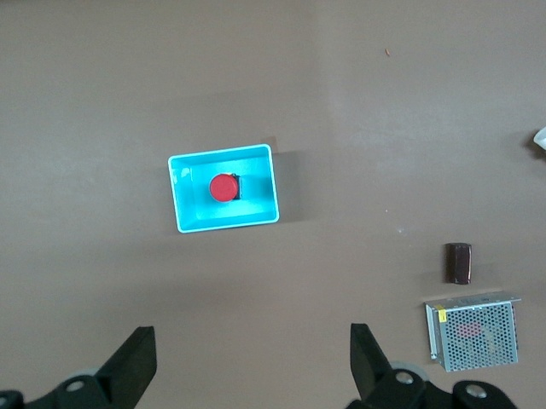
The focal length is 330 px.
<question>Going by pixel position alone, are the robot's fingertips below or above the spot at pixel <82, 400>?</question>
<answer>Above.</answer>
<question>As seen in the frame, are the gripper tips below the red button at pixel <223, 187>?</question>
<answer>Yes.</answer>
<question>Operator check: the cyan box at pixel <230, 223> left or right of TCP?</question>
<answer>left</answer>
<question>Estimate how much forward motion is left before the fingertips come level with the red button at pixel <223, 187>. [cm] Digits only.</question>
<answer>29.3</answer>
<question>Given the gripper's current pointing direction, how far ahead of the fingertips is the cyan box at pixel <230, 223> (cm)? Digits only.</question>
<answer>31.7</answer>
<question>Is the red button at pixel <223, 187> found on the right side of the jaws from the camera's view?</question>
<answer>No.</answer>
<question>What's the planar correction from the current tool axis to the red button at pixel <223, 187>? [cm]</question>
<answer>6.1 left / 6.6 up</answer>
